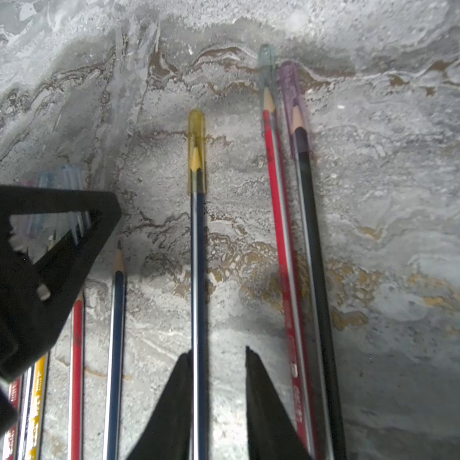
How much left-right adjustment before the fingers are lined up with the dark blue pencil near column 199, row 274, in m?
Left by 0.013 m.
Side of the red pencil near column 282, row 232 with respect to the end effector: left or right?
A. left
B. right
B
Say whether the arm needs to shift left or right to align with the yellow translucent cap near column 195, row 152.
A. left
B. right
A
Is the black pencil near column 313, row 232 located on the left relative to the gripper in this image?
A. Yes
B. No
B
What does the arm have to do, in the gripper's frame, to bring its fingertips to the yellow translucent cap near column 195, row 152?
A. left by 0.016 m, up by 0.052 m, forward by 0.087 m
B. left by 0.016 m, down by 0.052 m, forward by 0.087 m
A
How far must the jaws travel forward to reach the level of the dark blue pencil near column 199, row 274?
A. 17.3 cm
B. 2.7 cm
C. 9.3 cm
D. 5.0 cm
D
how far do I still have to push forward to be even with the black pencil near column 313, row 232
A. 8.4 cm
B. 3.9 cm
B
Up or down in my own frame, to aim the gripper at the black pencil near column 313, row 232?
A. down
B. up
B
